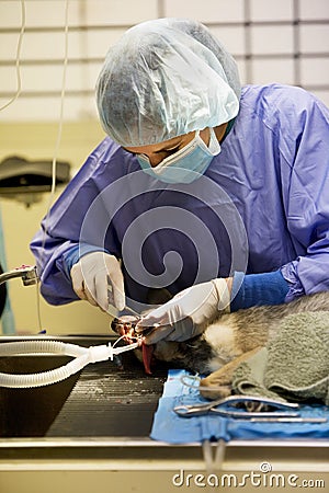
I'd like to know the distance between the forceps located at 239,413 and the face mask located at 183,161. 0.52 m
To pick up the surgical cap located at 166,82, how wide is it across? 0.24 m
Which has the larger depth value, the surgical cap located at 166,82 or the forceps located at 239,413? the surgical cap
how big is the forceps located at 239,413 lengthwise 0.18 m
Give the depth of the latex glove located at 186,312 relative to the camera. 1.78 m
